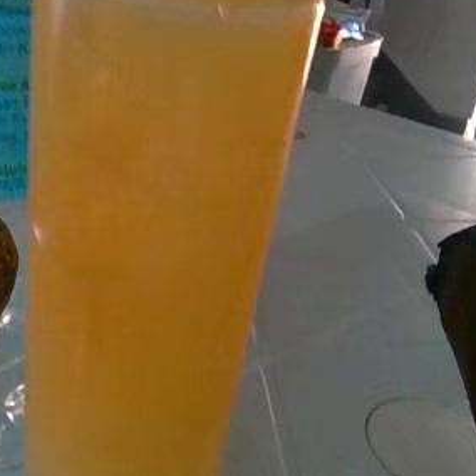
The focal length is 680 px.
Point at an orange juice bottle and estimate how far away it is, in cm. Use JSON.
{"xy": [170, 41], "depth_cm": 10.1}
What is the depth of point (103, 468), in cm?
14.2
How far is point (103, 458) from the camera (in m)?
0.14
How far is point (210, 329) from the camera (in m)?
0.13
